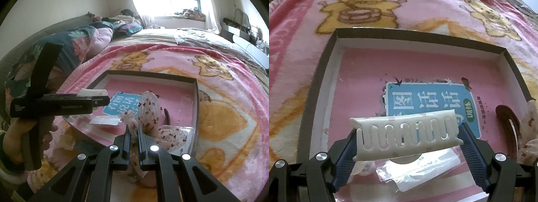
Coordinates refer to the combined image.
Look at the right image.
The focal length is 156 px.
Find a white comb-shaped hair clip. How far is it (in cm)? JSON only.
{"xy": [408, 137], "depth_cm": 9.2}
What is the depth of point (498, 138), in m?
0.187
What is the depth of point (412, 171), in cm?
13.8
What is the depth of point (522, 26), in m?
0.441
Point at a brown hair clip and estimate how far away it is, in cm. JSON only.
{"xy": [508, 121], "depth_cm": 18.5}
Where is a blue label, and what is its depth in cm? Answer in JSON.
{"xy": [428, 100], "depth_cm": 19.7}
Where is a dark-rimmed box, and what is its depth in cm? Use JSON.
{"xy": [411, 33], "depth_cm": 22.1}
